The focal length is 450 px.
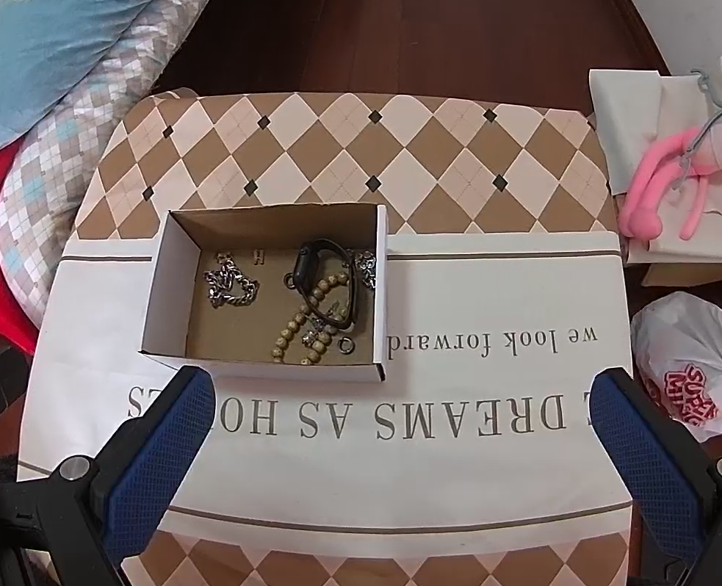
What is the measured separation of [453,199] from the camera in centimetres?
41.0

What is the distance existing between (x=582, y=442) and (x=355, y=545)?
0.198 metres

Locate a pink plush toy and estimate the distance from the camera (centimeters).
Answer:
(714, 169), 62.7 centimeters

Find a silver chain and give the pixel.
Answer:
(233, 290)

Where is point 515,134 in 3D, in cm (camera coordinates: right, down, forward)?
(16.0, -16.3, 42.9)

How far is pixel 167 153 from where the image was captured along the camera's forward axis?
0.463m

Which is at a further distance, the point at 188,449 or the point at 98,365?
the point at 98,365

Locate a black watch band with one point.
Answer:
(305, 266)

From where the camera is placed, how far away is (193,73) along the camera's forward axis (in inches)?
45.24

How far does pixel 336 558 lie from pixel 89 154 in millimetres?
541

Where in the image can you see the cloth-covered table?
(479, 272)

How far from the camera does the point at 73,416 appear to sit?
0.367 m

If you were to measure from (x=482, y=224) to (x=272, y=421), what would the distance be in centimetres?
25.1

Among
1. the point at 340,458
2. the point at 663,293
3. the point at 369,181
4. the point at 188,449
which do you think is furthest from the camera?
the point at 663,293

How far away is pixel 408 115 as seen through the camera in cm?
44.8

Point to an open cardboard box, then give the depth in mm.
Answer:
[163, 286], 344 mm

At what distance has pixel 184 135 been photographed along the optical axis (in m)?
0.469

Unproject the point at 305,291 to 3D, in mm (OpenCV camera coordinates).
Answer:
(-45, -1, 367)

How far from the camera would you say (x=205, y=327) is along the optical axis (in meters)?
0.386

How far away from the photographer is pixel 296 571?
0.310 meters

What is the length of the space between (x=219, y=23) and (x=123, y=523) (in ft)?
4.999

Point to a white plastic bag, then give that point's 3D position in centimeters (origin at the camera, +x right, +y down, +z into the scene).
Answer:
(699,367), at (54.9, 14.1, 58.8)

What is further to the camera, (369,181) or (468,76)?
(468,76)
